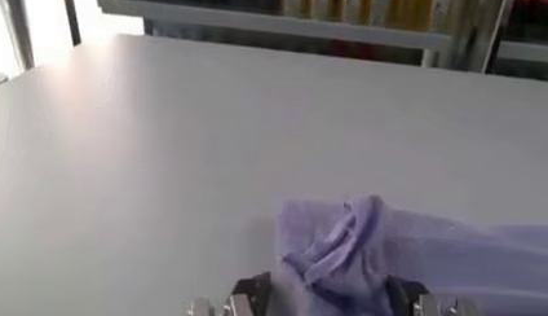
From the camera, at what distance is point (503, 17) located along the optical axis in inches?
36.23

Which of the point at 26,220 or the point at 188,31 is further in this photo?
the point at 188,31

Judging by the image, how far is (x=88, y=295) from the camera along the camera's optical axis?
0.326m

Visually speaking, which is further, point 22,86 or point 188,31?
point 188,31

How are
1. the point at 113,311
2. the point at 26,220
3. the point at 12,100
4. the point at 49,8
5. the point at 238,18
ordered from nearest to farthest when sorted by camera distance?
the point at 113,311, the point at 26,220, the point at 12,100, the point at 238,18, the point at 49,8

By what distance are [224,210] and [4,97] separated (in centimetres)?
36.8

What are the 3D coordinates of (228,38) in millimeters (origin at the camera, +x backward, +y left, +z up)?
(-1157, 119, 314)

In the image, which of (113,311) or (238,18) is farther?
(238,18)

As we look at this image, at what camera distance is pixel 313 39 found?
1139 millimetres

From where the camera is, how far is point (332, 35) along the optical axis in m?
1.071

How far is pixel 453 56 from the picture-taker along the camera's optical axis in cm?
104.6

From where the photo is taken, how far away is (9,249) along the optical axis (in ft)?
1.196

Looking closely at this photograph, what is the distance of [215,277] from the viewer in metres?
0.342

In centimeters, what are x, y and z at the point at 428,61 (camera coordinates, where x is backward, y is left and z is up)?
(-110.5, -40.7, 25.3)

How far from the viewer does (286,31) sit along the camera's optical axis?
108.3 cm

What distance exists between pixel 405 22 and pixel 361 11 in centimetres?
11.6

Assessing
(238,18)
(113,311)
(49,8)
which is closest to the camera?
(113,311)

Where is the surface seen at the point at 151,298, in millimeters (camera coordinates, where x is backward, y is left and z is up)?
(-324, 93, -107)

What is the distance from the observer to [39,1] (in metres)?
1.780

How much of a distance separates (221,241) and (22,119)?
1.076 ft

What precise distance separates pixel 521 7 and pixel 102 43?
3.091 ft

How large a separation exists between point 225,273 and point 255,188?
117 mm

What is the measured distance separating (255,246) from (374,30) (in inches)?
32.41
